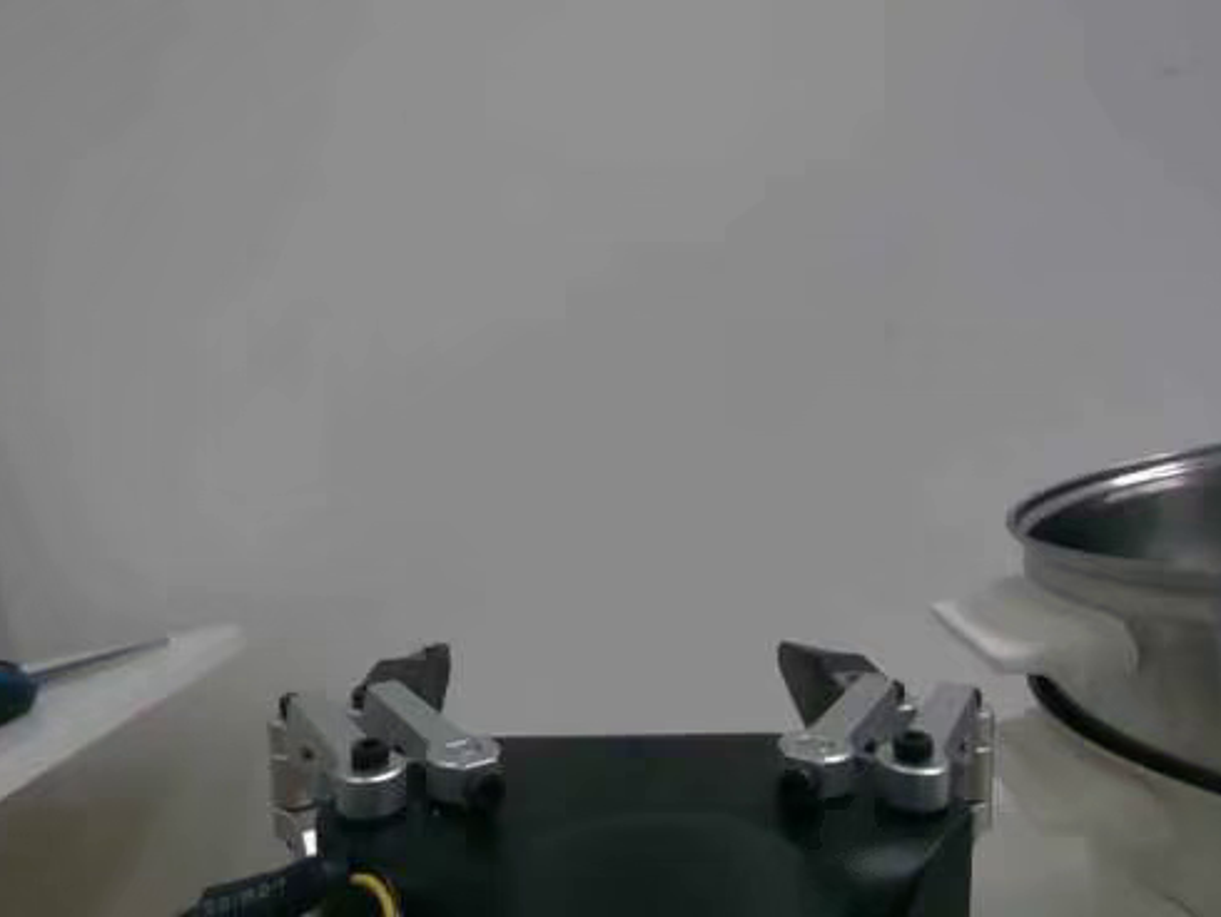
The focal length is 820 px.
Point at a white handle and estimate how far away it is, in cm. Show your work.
Pixel: (1040, 634)
Endpoints: (957, 600), (1121, 673)
Span in the image = sqrt((1121 - 957)^2 + (673 - 600)^2) = 180 px
True span ≈ 6.9 cm
Depth = focal length * true span / span in the image = 820 * 6.9 / 180 = 31.4 cm
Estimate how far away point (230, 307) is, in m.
0.64
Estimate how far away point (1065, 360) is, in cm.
58.6
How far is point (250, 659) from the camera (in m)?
0.66
